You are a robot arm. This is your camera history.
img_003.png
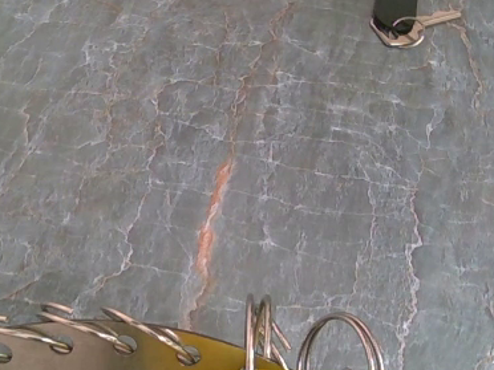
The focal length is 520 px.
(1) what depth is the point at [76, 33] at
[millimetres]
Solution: Around 265 mm.
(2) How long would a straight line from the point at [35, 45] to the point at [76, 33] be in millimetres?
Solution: Just about 21 mm.
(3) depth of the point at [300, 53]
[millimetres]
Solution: Roughly 268 mm from the viewpoint.
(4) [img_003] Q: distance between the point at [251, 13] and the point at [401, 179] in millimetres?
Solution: roughly 121 mm
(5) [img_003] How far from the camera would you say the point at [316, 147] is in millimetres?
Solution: Depth: 238 mm.
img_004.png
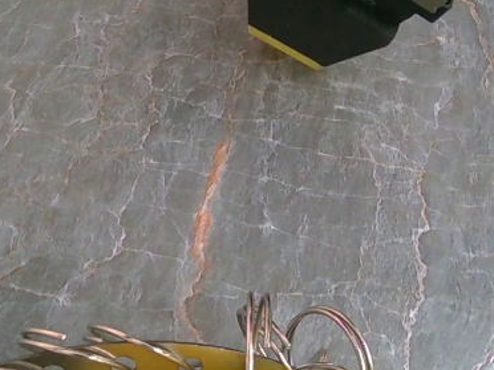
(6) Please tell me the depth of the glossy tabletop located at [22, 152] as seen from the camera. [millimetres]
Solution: Around 208 mm.
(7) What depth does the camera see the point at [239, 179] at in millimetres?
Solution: Close to 210 mm.
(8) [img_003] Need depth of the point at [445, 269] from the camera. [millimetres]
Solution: Looks like 210 mm.
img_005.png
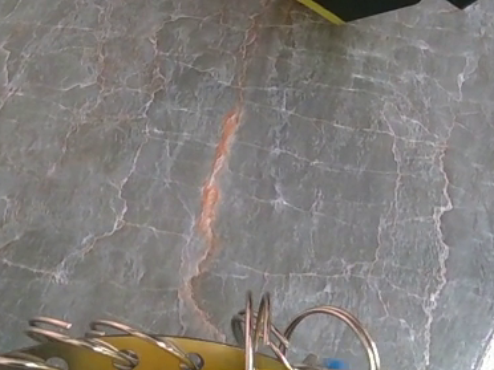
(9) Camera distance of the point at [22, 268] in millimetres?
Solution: 168 mm.
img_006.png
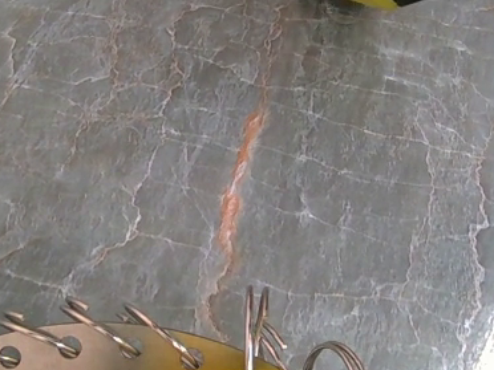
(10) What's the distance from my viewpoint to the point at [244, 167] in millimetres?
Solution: Looks like 179 mm.
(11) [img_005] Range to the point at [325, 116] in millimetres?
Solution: I'd say 207 mm.
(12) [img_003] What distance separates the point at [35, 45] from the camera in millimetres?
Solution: Somewhere near 259 mm.
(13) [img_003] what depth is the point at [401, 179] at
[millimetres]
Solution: Around 232 mm.
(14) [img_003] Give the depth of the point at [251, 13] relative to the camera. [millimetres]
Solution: Its depth is about 281 mm.
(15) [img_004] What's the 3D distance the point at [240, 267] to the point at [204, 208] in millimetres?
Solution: 27 mm or so.
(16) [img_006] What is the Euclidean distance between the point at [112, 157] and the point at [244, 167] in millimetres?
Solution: Just about 44 mm.
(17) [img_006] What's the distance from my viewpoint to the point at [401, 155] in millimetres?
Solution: Close to 188 mm.
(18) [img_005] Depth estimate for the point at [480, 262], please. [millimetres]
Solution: Around 184 mm.
